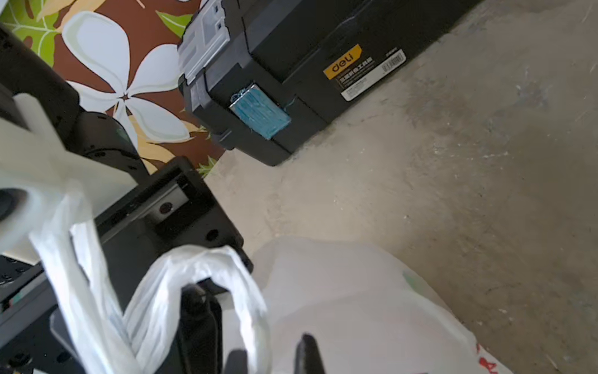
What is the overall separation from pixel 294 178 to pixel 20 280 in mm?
414

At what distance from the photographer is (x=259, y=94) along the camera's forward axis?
44.6cm

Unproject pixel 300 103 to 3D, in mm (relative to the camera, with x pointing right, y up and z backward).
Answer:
(-1, 101, -478)

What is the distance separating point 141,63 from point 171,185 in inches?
19.43

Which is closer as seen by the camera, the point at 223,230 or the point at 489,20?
the point at 223,230

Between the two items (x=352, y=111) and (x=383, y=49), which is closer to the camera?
(x=383, y=49)

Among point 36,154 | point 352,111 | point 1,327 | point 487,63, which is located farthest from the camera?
point 352,111

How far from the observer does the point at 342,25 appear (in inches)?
16.48

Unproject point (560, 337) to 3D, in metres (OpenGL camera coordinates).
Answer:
(0.185, -0.100, -0.316)

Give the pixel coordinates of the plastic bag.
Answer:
(432, 344)

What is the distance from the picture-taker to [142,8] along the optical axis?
1.731 ft

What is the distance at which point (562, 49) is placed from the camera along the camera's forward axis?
15.23 inches

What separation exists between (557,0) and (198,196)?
16.59 inches

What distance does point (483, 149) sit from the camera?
0.40 metres

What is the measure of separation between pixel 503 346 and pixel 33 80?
371mm

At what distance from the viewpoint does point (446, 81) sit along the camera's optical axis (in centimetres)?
45.0

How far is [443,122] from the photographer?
17.11 inches

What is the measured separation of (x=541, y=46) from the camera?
15.72 inches
